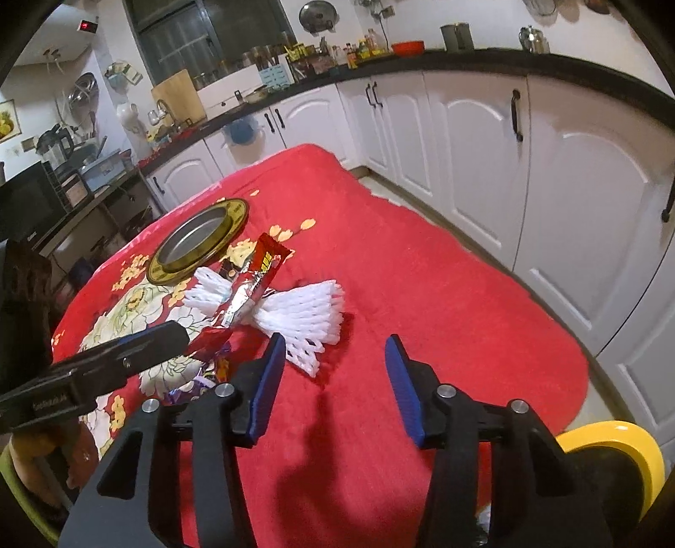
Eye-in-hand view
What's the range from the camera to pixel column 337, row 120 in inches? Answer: About 52.7 inches
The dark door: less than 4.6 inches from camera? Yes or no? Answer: No dark door in view, so I can't say.
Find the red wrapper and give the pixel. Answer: column 257, row 274
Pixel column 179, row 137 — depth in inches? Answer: About 45.6 inches
